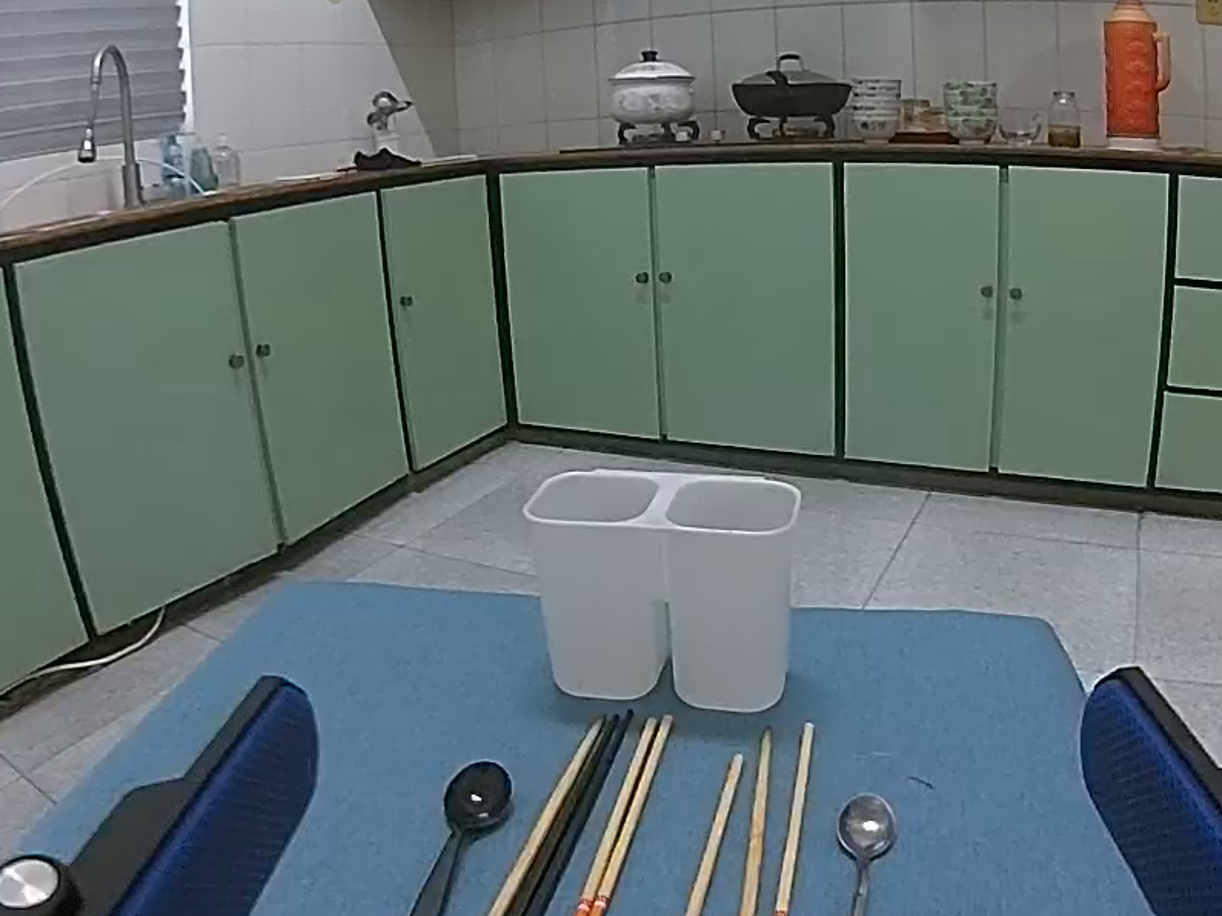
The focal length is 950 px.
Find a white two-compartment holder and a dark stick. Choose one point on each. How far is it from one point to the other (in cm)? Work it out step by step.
White two-compartment holder: at (654, 566), depth ≈ 51.4 cm
Dark stick: at (620, 724), depth ≈ 52.3 cm
Offset in the image plane ≈ 9.8 cm
Depth offset = 52.3 - 51.4 = 0.9 cm
Total distance = √(offset in the image plane² + depth offset²) = √(9.8² + 0.9²) = 9.8 cm
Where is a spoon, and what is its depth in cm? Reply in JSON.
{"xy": [867, 823], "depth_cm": 43.0}
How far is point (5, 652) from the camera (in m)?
1.240
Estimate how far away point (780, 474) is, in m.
2.298
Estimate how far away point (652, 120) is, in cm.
241.8
